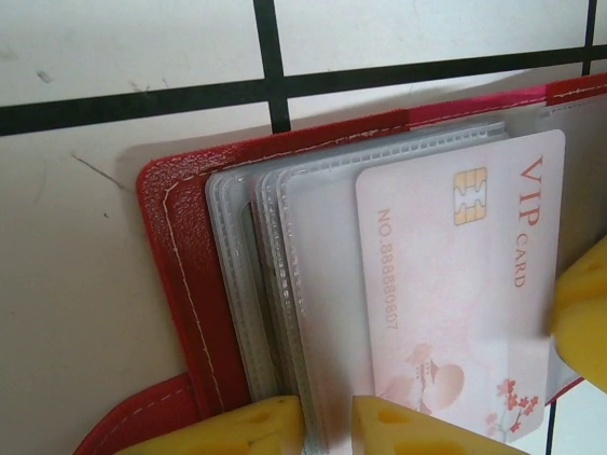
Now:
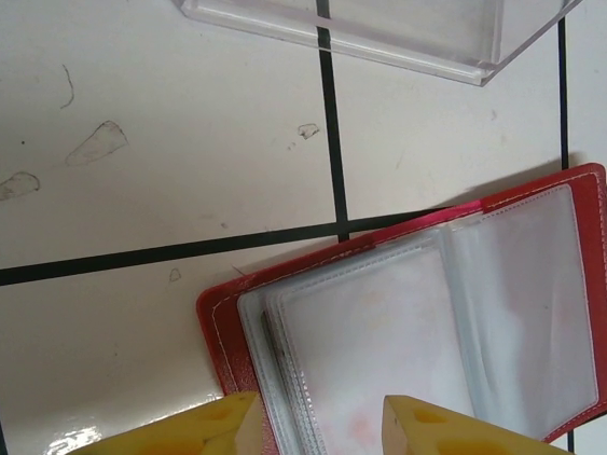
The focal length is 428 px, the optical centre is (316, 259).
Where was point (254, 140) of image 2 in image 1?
out of view
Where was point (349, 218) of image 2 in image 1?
[287, 72]
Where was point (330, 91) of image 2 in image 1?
out of view
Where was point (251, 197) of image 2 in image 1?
[96, 21]
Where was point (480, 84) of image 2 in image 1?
out of view
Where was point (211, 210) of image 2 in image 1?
[9, 43]
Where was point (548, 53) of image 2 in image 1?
out of view
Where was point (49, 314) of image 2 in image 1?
out of view
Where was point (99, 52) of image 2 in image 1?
out of view
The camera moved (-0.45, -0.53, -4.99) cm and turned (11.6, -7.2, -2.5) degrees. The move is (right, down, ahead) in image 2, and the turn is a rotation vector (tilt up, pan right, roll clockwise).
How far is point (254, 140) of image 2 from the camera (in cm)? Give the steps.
Match in image 1: out of view, so can't triangulate
Estimated depth ~ 12.1 cm
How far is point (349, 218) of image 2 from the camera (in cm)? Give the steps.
Match in image 1: (287, 72)
Lens distortion: small
With the camera's turn undone = (287, 72) rotated by (-11.6, 7.2, 2.5) degrees = (347, 168)
Parallax in y = 168 - 218 = -50 px
Pixels from centre = 168 - 259 = -91 px
Depth = (focal length * move down - pixels from centre * move ahead) / parallax = (428 * (-0.53) - (-91) * (-4.99)) / (-50) = (-226.84 - 454.09) / (-50) = -680.93 / (-50) = 13.6 cm
